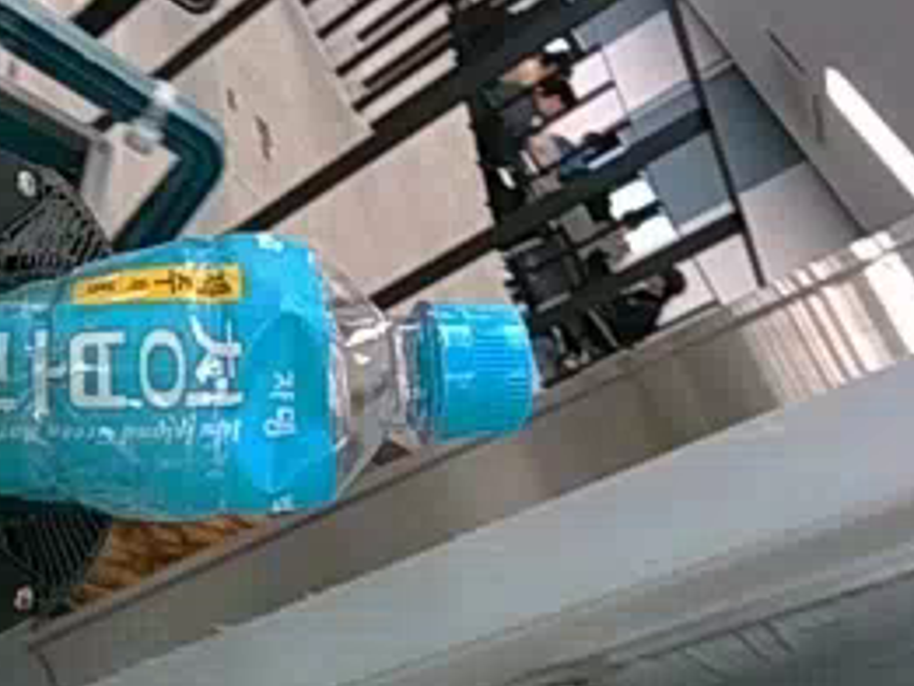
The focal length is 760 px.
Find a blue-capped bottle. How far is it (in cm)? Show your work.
Location: (187, 383)
Endpoints: (119, 258), (138, 517)
Apparent size = √((138 − 119)² + (517 − 258)²) = 260 px
Physical size ≈ 5.3 cm
Distance from the camera = focal length × physical size / apparent size = 760 × 5.3 / 260 = 15.5 cm
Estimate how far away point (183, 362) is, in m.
0.147
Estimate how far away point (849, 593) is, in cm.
29.9
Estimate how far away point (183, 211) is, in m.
0.230
